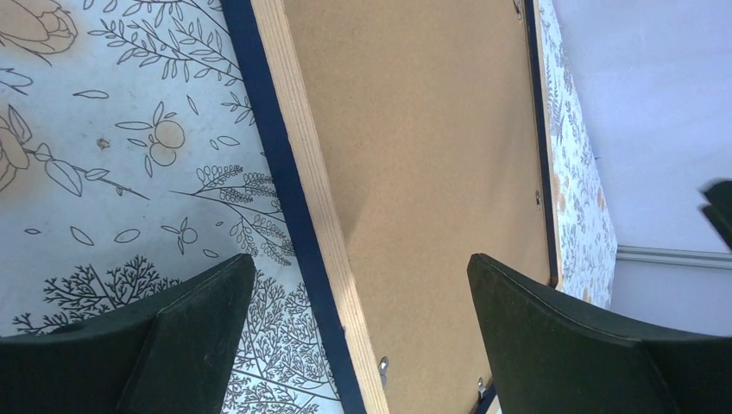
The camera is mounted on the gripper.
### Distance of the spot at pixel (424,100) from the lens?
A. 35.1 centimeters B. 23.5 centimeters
B.

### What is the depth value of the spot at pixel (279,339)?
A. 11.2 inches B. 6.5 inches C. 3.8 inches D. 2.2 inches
B.

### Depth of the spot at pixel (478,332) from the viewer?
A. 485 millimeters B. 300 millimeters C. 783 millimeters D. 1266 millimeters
B.

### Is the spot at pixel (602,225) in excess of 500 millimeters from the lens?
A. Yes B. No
A.

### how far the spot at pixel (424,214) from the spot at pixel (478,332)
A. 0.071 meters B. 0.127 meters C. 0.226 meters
B.

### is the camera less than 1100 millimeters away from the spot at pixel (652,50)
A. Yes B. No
A.

